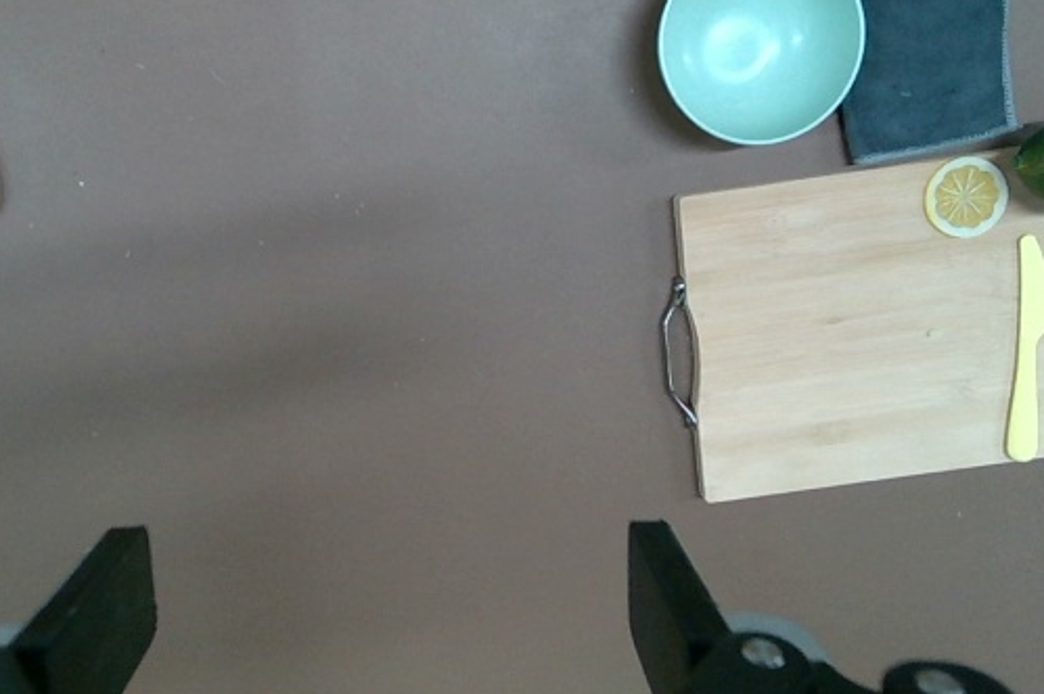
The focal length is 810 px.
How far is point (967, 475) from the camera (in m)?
0.62
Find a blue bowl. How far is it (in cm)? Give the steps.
Pixel: (764, 13)
Edge pixels: (660, 37), (863, 37)
Size in the image = 863 − 660 = 203 px
True size ≈ 12.9 cm
Distance = focal length × true size ÷ size in the image = 810 × 12.9 ÷ 203 = 51.5 cm
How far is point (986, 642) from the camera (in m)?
0.64
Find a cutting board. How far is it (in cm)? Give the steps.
Pixel: (856, 331)
Edge pixels: (883, 169), (919, 474)
Size in the image = √((919 − 883)² + (474 − 169)²) = 307 px
True size ≈ 23.7 cm
Distance = focal length × true size ÷ size in the image = 810 × 23.7 ÷ 307 = 62.5 cm
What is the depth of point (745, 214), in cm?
57.8
